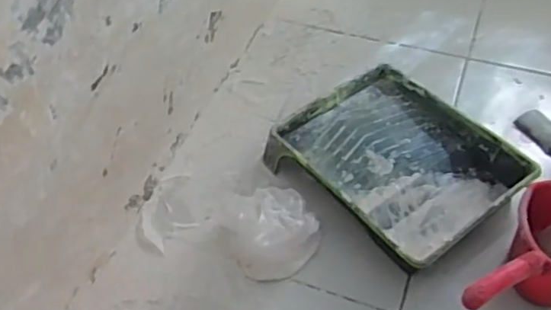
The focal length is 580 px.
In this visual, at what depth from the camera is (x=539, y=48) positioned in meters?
1.209

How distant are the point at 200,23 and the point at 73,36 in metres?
0.357

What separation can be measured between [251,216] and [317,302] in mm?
156

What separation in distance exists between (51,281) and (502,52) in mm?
988

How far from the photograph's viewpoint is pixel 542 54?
1.207 metres

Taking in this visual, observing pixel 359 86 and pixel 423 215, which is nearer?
pixel 423 215

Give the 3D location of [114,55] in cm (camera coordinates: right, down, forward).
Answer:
(-21.4, -13.3, 76.7)

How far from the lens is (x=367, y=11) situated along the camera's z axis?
4.119 ft

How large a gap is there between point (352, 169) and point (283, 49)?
36.2 cm

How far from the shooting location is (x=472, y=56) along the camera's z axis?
1.257 metres

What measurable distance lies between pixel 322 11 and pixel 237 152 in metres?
0.428

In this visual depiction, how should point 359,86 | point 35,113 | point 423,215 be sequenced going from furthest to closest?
point 359,86 → point 423,215 → point 35,113

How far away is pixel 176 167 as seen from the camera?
99.6cm

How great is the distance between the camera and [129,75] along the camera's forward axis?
815 millimetres

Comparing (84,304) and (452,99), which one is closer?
(84,304)

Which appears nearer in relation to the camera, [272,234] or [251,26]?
[272,234]

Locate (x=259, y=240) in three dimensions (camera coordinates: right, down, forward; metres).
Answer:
(-0.022, 0.115, 0.778)

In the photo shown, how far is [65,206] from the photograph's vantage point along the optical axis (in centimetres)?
74.5

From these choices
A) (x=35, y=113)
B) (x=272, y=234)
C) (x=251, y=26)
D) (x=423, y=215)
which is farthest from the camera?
(x=251, y=26)

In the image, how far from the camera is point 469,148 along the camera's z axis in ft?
3.193

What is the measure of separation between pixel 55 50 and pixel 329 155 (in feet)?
1.587

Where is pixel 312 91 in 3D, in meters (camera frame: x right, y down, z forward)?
(0.069, -0.120, 1.112)

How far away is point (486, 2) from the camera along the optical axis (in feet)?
4.175
